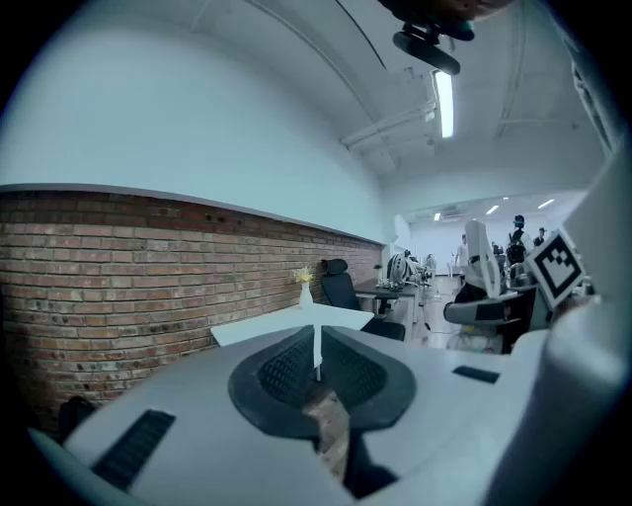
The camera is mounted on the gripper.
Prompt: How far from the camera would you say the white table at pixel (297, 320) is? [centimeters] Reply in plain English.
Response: Estimated at 87.8 cm.

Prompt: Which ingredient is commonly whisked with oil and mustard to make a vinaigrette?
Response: Vinegar

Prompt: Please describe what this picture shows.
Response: The picture shows a wide-angle view of an office or laboratory space with pale tables, dark chairs, a brick wall below a white upper wall, and various equipment in the background.

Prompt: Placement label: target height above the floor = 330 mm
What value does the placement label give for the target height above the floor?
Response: The label gives a target height of 330 mm.

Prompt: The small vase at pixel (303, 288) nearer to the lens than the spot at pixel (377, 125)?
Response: Yes.

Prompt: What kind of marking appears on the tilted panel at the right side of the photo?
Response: It bears a black and white blocky square pattern resembling a fiducial marker.

